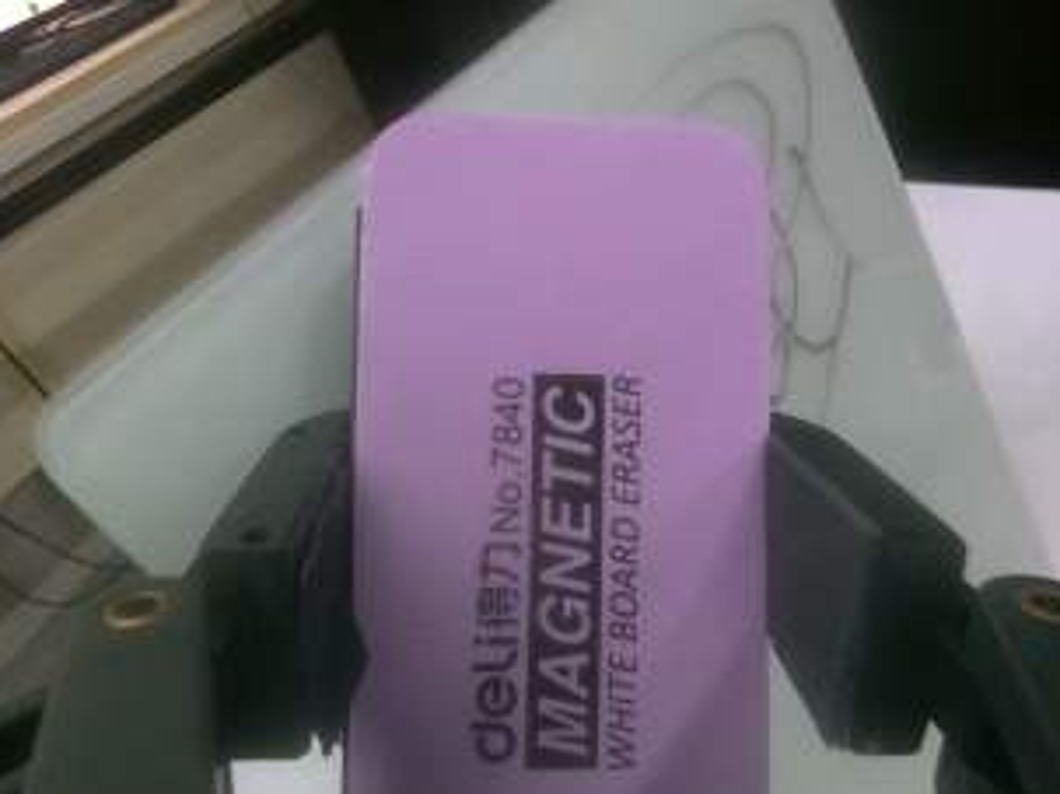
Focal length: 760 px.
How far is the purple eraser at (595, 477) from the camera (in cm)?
9.0
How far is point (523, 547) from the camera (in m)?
0.087
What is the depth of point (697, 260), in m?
0.091
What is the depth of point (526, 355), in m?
0.089
